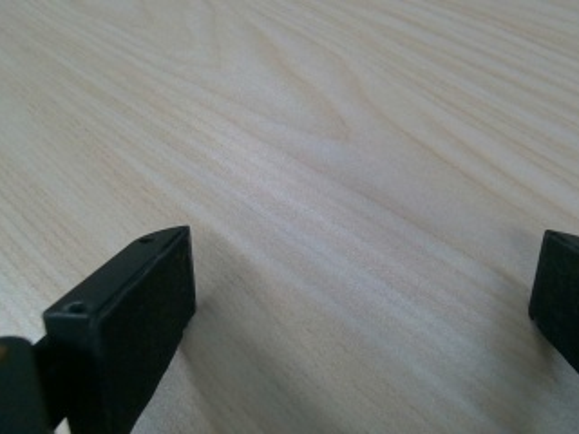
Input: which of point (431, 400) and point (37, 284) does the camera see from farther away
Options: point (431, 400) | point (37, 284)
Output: point (37, 284)
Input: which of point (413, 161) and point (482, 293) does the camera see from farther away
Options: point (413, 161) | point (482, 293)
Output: point (413, 161)
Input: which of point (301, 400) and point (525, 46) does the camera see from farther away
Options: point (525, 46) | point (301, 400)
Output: point (525, 46)
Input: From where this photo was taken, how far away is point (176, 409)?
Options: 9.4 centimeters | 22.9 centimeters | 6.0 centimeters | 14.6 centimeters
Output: 9.4 centimeters
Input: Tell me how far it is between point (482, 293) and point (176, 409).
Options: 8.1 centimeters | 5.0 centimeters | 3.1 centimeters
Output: 8.1 centimeters
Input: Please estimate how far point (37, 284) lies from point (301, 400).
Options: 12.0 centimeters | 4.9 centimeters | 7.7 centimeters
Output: 7.7 centimeters
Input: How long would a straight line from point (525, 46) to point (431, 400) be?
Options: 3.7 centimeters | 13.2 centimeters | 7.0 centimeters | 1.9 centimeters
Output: 13.2 centimeters
